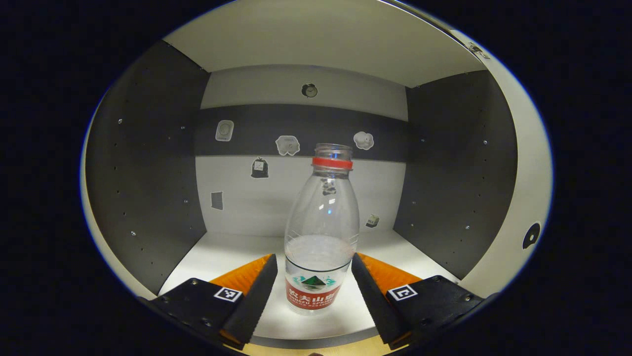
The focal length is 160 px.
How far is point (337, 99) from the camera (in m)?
0.287
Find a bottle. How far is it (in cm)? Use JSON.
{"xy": [323, 220], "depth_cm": 10.9}
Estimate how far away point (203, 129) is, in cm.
25.3
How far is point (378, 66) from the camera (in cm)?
22.8
